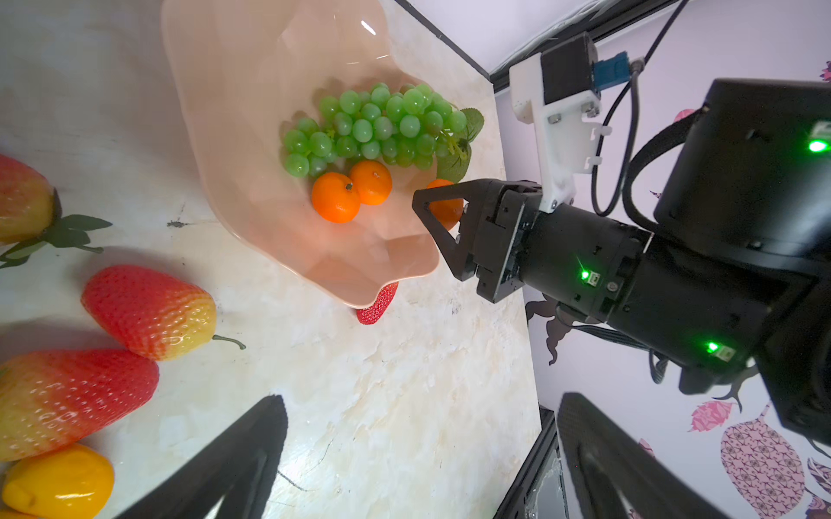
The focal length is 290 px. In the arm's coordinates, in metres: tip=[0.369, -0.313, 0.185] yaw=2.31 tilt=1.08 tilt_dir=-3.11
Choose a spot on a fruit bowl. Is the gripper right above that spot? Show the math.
Fruit bowl: at (261, 56)
Going straight down, the gripper lands at: (229, 373)
Offset right in the image: about -0.022 m, after correcting for the viewing angle (in raw pixels, the point is right of the landing spot)
Offset up in the image: about 0.209 m
Image right, in the arm's axes = (cos(yaw), sin(yaw)) = (cos(2.31), sin(2.31)) = (-0.674, 0.739)
Image up, in the arm's axes = (-sin(yaw), cos(yaw)) = (-0.739, -0.674)
Move = offset right * image right + offset up * image up = -0.022 * (-0.674, 0.739) + 0.209 * (-0.739, -0.674) = (-0.140, -0.157) m
New position = tip + move = (0.369, -0.313) + (-0.140, -0.157) = (0.229, -0.470) m
Distance to move = sqrt((-0.140)^2 + (-0.157)^2) = 0.210 m
Lined up (within 0.02 m)? 0.210 >= 0.02, so no
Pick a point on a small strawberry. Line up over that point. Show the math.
Small strawberry: at (157, 312)
Going straight down, the gripper lands at: (229, 373)
Offset right in the image: about -0.049 m
Offset up in the image: about 0.034 m
Image right, in the arm's axes = (cos(yaw), sin(yaw)) = (cos(2.31), sin(2.31)) = (-0.674, 0.739)
Image up, in the arm's axes = (-sin(yaw), cos(yaw)) = (-0.739, -0.674)
Move = offset right * image right + offset up * image up = -0.049 * (-0.674, 0.739) + 0.034 * (-0.739, -0.674) = (0.008, -0.059) m
New position = tip + move = (0.369, -0.313) + (0.008, -0.059) = (0.377, -0.372) m
Distance to move = sqrt(0.008^2 + (-0.059)^2) = 0.060 m
Already lined up (within 0.02 m)? 0.060 >= 0.02, so no
